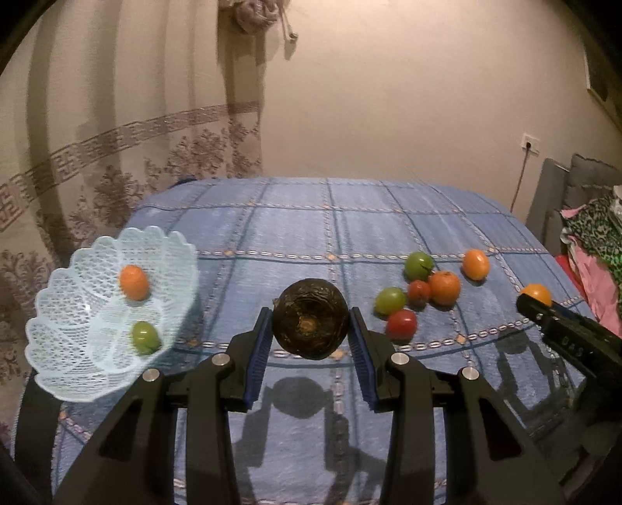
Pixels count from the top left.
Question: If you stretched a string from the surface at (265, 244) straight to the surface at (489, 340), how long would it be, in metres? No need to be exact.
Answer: 0.29 metres

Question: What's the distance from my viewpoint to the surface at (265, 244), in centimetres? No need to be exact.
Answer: 30 centimetres

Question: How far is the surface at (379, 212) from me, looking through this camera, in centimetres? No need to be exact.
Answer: 38 centimetres

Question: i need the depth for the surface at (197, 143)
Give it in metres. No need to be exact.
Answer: 0.58 metres

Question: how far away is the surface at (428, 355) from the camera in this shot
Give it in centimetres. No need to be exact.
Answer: 18 centimetres

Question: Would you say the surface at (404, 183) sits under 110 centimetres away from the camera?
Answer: yes

